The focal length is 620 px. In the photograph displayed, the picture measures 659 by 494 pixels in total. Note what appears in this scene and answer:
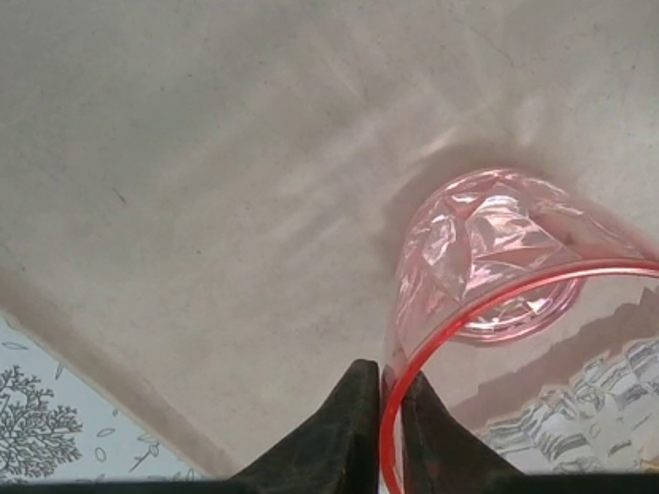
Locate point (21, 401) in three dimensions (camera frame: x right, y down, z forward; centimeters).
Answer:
(-11.5, 5.8, 23.9)

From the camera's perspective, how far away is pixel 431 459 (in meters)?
0.084

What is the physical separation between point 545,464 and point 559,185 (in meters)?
0.131

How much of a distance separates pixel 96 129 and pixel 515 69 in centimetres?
12.4

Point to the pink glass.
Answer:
[566, 345]

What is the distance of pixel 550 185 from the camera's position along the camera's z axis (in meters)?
0.194

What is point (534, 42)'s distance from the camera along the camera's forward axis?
6.99 inches

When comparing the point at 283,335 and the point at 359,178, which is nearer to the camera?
the point at 359,178

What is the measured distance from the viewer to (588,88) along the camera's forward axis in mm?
183

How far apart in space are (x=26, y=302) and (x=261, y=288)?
0.079 meters

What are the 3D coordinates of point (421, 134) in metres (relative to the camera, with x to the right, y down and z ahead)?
(0.028, -0.034, 0.190)

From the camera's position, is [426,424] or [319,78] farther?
[319,78]

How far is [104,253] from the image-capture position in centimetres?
20.9

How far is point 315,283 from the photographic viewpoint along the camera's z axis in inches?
8.37

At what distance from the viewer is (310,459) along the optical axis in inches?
3.33

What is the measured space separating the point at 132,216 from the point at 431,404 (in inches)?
5.05

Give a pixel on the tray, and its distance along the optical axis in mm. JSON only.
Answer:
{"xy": [199, 154], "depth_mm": 194}

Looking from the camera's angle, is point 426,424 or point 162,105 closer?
point 426,424

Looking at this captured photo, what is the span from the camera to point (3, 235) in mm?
207
